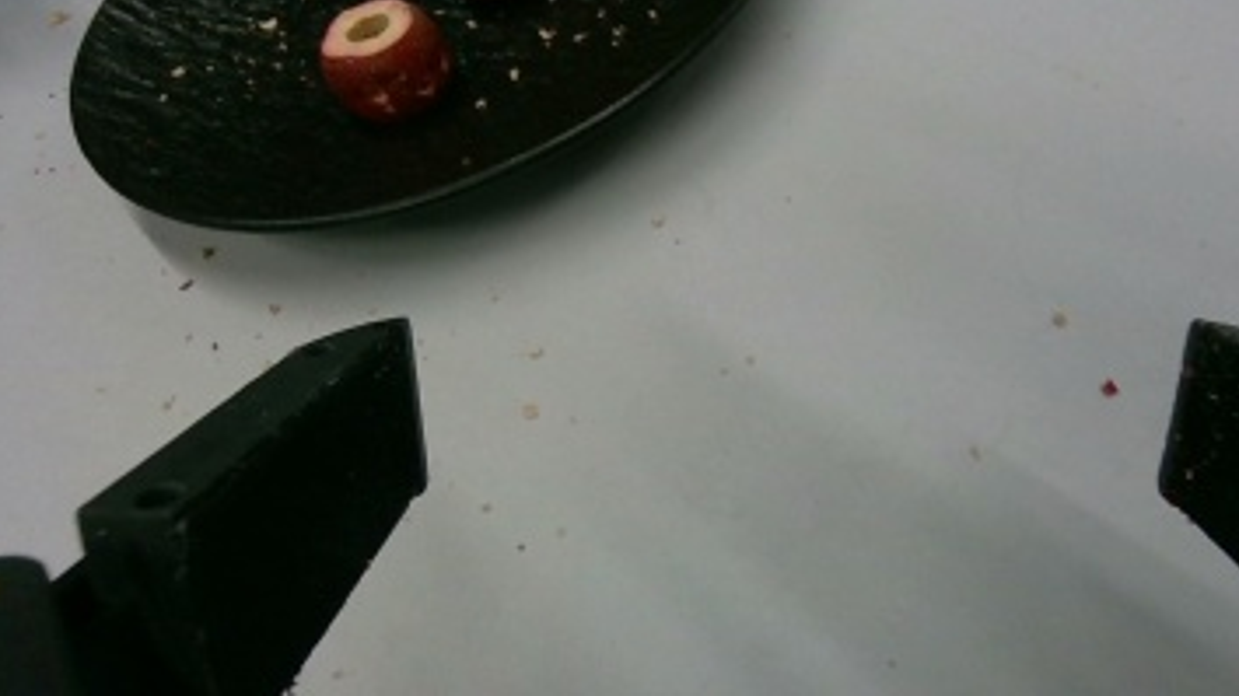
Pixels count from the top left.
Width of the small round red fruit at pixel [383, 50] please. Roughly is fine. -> 3 centimeters
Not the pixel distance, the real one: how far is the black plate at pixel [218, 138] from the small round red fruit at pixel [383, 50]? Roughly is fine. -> 6 centimeters
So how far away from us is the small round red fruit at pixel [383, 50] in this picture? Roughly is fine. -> 18 centimeters
